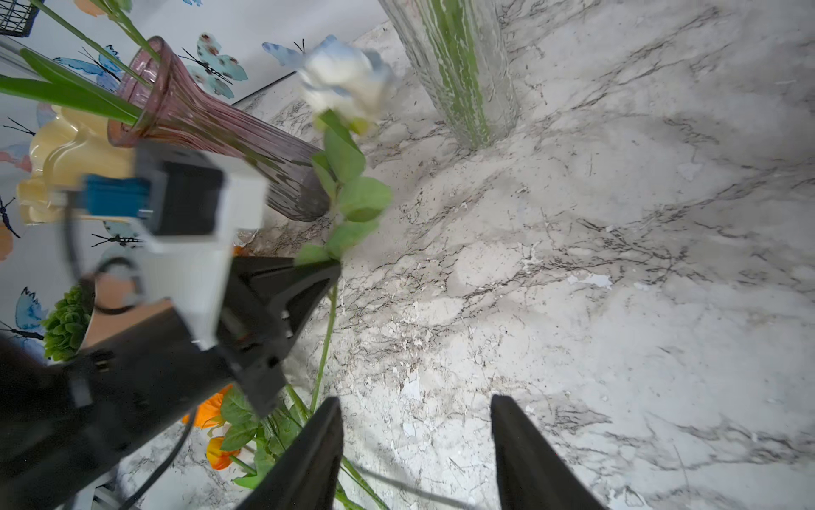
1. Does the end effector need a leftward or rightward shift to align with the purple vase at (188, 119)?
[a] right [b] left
b
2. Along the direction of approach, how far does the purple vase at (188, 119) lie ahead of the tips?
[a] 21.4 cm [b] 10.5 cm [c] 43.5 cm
a
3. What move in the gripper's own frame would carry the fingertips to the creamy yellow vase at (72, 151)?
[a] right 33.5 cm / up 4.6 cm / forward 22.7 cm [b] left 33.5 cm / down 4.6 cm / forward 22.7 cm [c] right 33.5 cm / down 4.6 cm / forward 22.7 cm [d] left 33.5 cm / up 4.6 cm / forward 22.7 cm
d
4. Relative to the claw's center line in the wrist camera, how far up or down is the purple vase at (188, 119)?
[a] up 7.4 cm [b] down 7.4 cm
a
